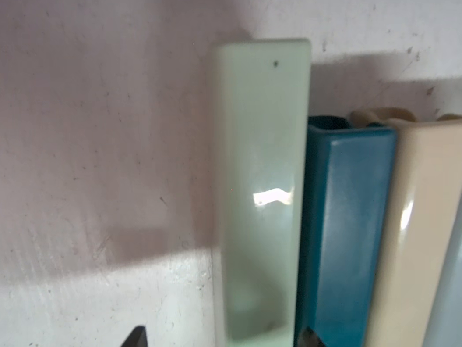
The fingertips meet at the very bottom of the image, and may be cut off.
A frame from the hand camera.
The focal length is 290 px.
- tool-frame planar end effector move to the pale green case located at (257, 215): 0.5 in right; 1.5 in up.
- remaining end effector advance to the pale green case located at (257, 215): 0.5 in.
